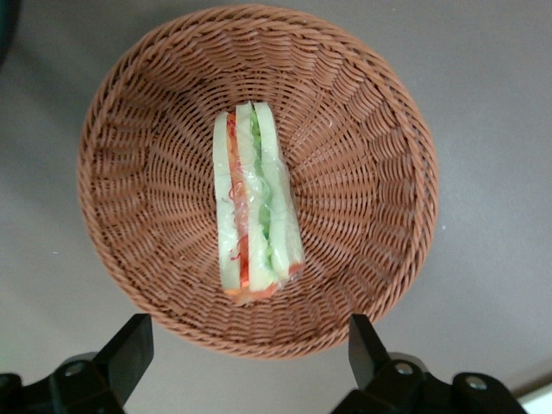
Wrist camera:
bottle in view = nope
